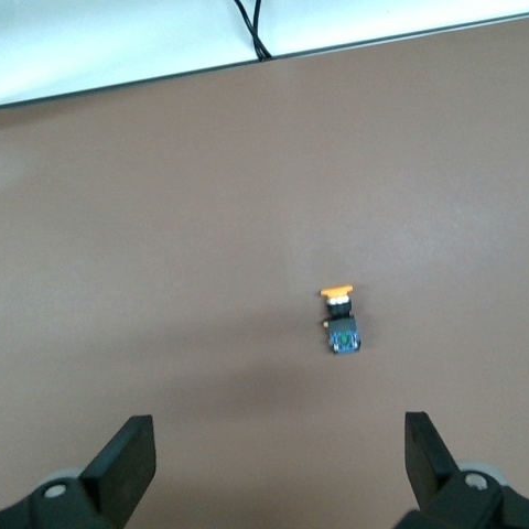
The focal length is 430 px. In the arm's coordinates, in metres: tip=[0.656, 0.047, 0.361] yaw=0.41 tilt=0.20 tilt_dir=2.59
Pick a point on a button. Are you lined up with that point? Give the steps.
Button: at (338, 319)
Where the gripper would land: (329, 329)
Error right in the image ≈ 0.011 m
Error up in the image ≈ 0.012 m
Image right, in the arm's axes = (cos(yaw), sin(yaw)) = (cos(0.41), sin(0.41)) = (0.917, 0.399)
Image up, in the arm's axes = (-sin(yaw), cos(yaw)) = (-0.399, 0.917)
Move = error right * image right + error up * image up = 0.011 * (0.917, 0.399) + 0.012 * (-0.399, 0.917) = (0.005, 0.015) m
Goal = tip + move = (0.656, 0.047) + (0.005, 0.015) = (0.661, 0.062) m
Distance to move = sqrt(0.005^2 + 0.015^2) = 0.016 m
Lined up (within 0.02 m)? 0.016 < 0.02, so yes
